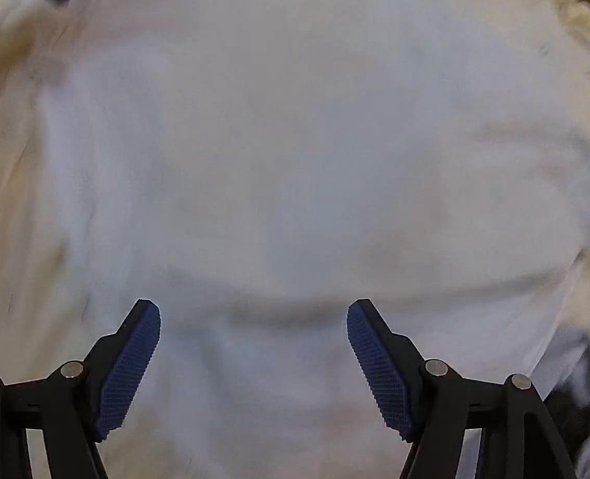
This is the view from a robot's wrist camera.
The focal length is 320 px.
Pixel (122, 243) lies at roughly 0.191 m from the camera.
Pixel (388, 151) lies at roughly 0.220 m from the camera.
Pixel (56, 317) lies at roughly 0.172 m from the camera.
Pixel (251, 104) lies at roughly 0.223 m from the camera.
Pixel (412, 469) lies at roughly 0.046 m from the camera.
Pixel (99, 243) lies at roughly 0.189 m from the camera.
